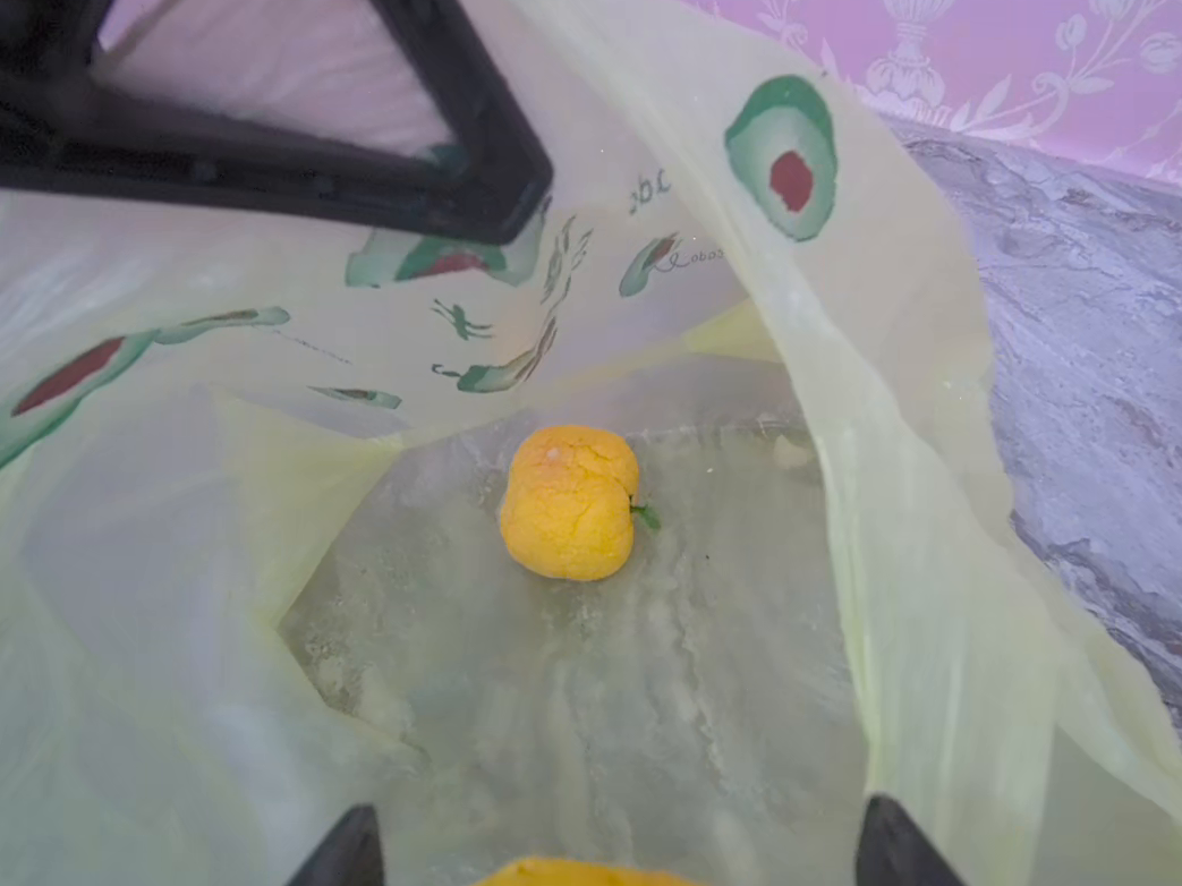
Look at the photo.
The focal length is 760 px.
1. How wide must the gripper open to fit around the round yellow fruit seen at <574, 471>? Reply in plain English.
The breadth of the round yellow fruit seen at <574, 471> is about 5.5 cm.
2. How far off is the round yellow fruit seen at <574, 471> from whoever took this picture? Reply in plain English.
The distance from the camera to the round yellow fruit seen at <574, 471> is 32.5 cm.
